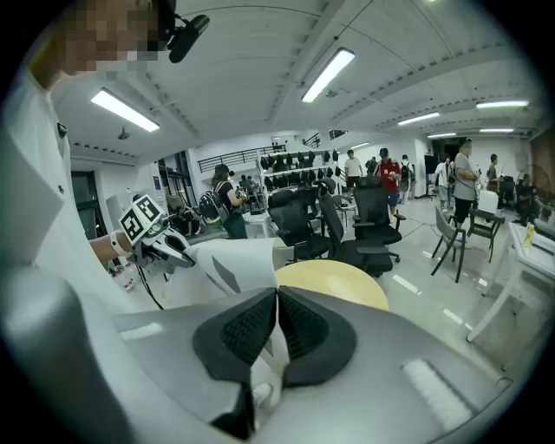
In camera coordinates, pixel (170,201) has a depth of twelve feet.
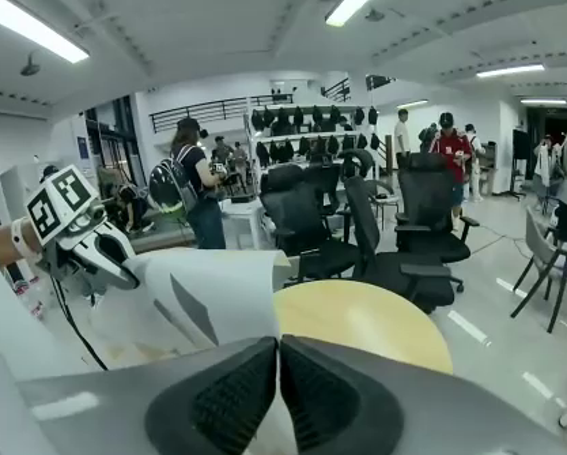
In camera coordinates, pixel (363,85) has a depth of ten feet.
